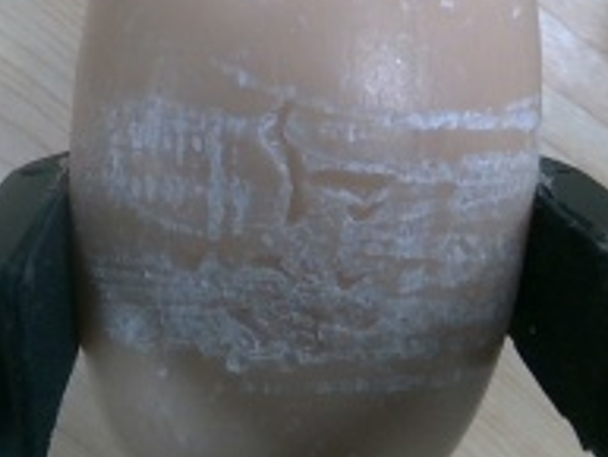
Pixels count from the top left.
<question>Looking at this photo, what's the depth of the soap at pixel (307,159)? (Unit: centimeters) Just the number.</question>
<answer>6.1</answer>
<question>Which is closer to the camera if you compare the spot at (256,237) and the spot at (590,118)?</question>
<answer>spot at (256,237)</answer>
<question>Estimate the distance from the camera to the spot at (193,300). (Unit: centimeters) Just the number.</question>
<answer>6.7</answer>
<question>When you look at this picture and think about how far things are from the camera, which would you say is nearer, the spot at (546,149) or the spot at (121,297)?</question>
<answer>spot at (121,297)</answer>
<question>Camera distance of the spot at (155,80)? (Unit: centimeters) Just the number.</question>
<answer>6.3</answer>
<question>Depth of the spot at (448,124) from the viewer? (Unit: centimeters) Just the number.</question>
<answer>6.3</answer>
<question>In three-dimensional space, how far apart are the soap at pixel (307,159) and the spot at (448,124)? (Unit: centimeters) Just the number.</question>
<answer>1.3</answer>
